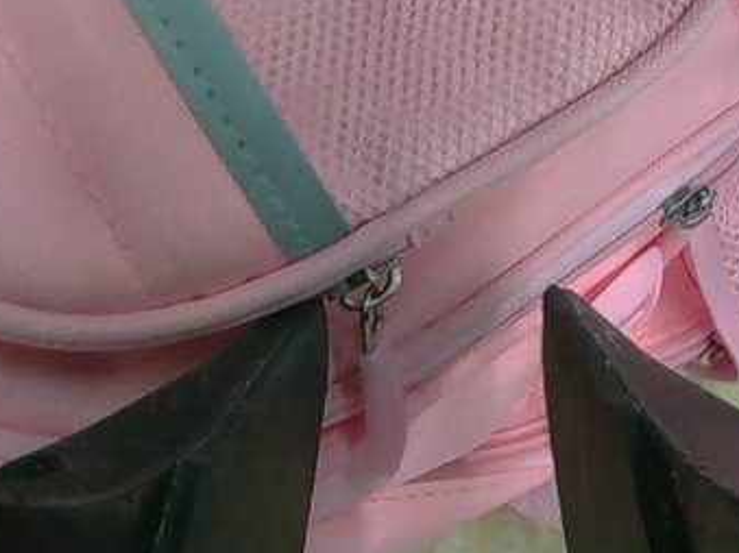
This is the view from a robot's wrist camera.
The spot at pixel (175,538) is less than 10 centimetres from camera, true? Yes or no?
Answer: Yes
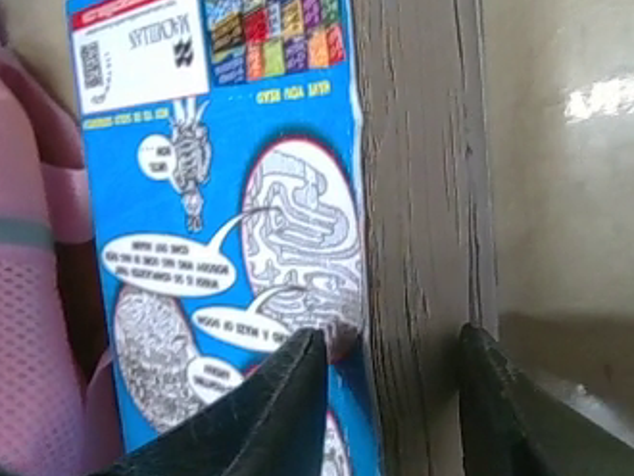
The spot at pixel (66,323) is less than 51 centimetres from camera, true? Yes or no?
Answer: Yes
